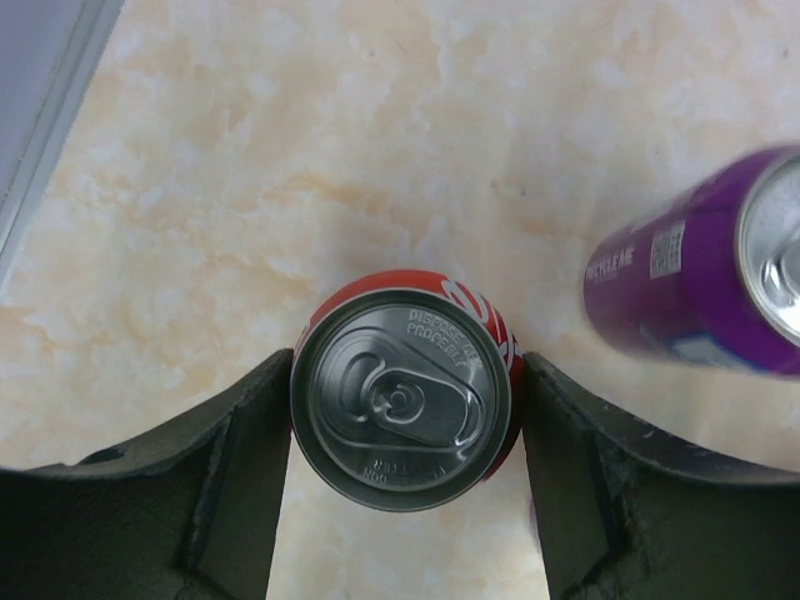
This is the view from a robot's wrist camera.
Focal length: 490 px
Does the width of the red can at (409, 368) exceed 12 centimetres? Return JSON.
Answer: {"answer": false}
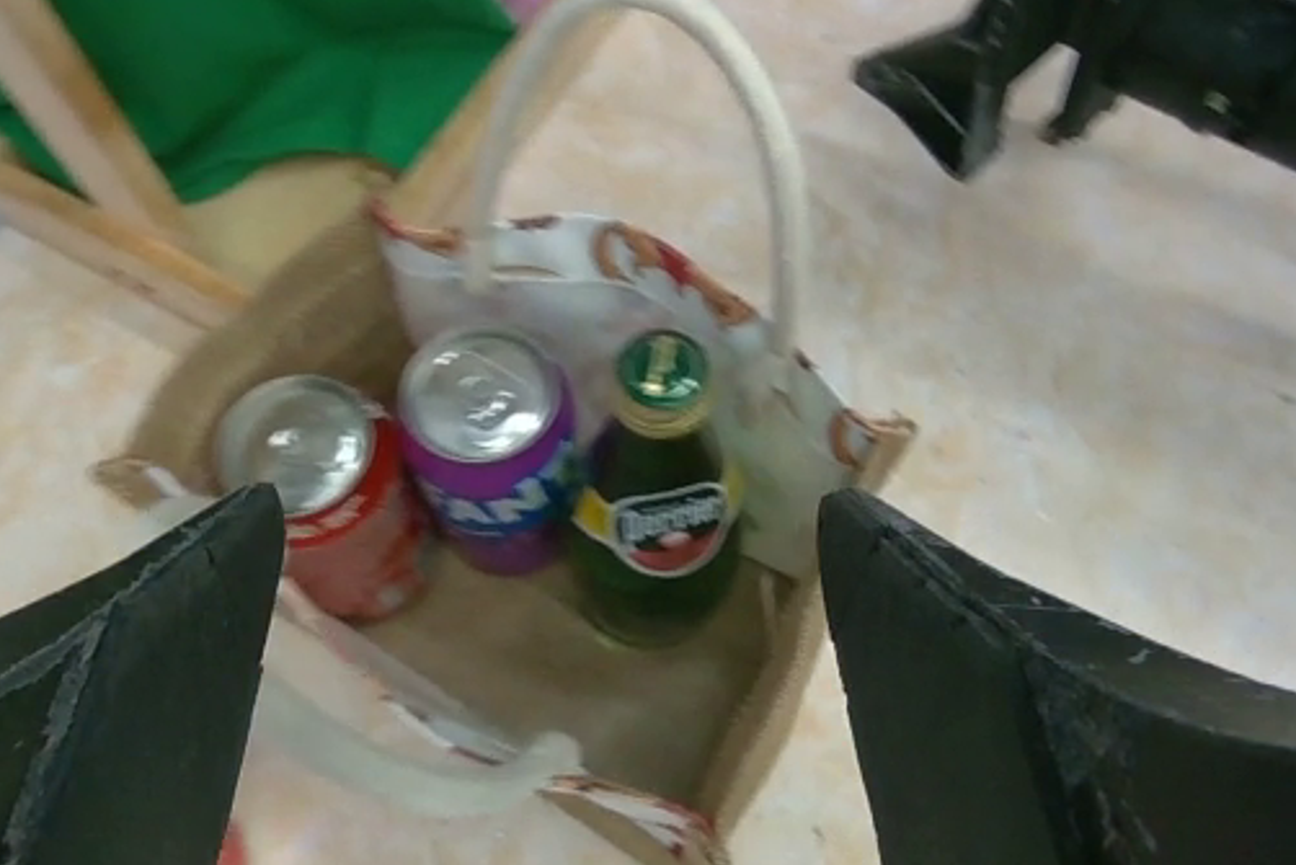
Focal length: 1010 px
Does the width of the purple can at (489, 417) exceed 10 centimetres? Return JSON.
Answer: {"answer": false}
